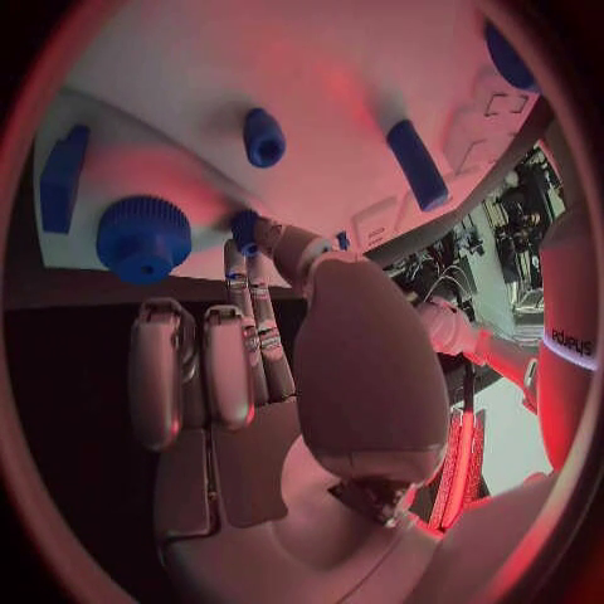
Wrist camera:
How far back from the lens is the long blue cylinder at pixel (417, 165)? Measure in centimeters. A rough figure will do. It's about 6 centimeters away.
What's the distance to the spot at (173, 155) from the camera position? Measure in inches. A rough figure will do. I'd say 2 inches.
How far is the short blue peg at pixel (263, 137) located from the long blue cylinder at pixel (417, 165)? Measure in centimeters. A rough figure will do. Around 7 centimeters, point to point.
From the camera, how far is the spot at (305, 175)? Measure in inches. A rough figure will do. 3 inches, roughly.
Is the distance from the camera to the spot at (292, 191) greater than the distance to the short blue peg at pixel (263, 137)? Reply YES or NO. YES.
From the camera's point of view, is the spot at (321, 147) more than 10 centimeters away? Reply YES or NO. NO.
